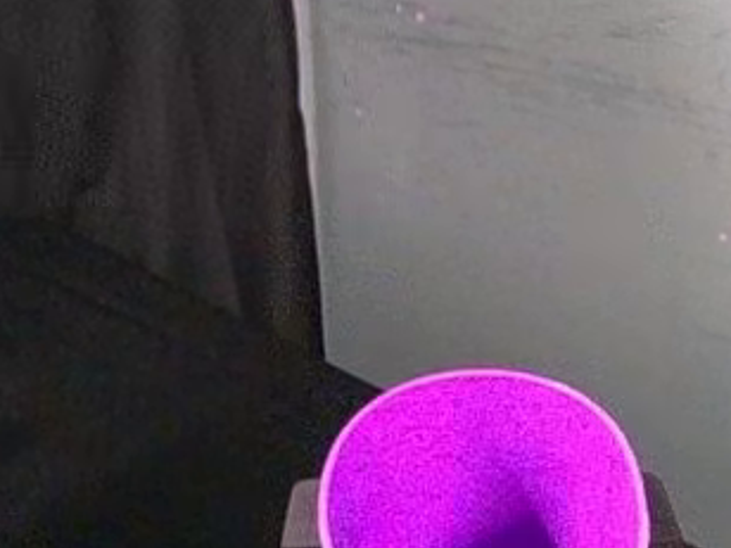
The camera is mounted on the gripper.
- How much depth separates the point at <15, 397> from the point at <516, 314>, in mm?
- About 275 mm.
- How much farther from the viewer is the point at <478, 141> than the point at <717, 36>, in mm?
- About 197 mm.
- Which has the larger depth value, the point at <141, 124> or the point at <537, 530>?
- The point at <141, 124>.
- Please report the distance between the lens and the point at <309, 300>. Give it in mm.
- About 1078 mm.
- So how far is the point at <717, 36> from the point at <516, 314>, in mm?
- About 345 mm.
